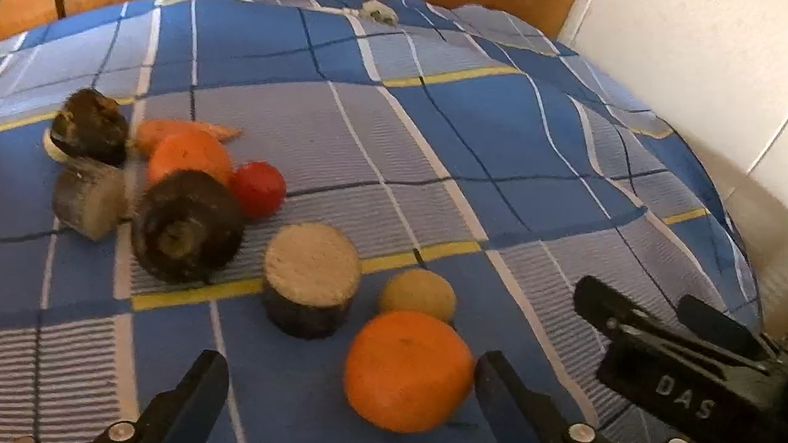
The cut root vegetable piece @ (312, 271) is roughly 3.3 cm across.
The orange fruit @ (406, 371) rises 3.4 cm from the tabletop.
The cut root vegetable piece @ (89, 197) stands 3.0 cm high.
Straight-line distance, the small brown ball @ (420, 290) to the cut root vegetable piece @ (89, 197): 13.7 cm.
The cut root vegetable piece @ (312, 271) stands 2.5 cm high.
